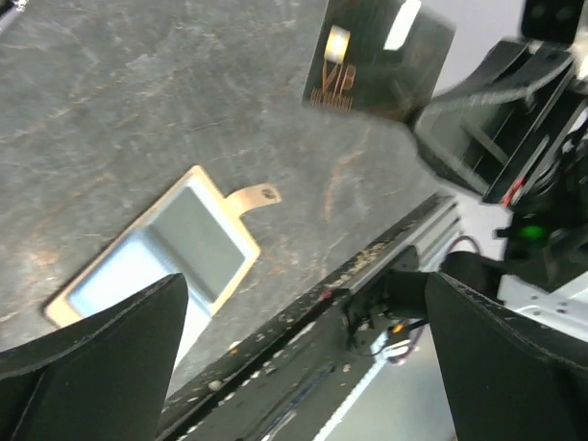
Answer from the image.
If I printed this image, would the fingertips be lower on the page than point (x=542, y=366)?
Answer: no
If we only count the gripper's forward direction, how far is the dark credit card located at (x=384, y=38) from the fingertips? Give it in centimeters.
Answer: 9.8
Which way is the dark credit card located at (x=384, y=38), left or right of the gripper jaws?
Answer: right
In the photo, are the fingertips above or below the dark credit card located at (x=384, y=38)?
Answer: below
